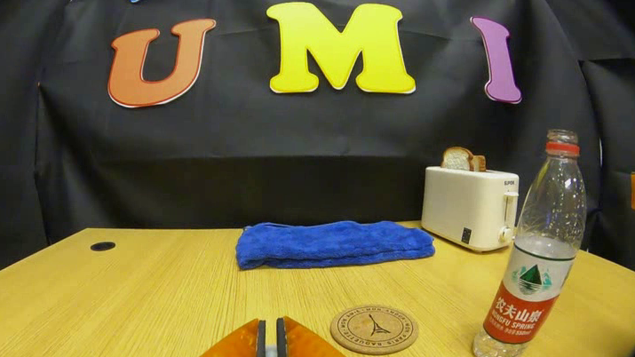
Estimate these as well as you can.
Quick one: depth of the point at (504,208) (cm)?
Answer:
41.5 centimeters
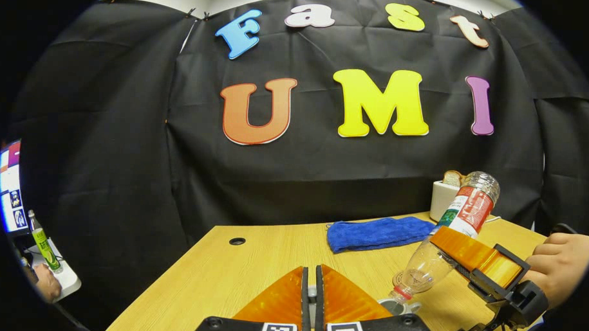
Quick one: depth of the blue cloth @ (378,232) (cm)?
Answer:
51.0 centimeters
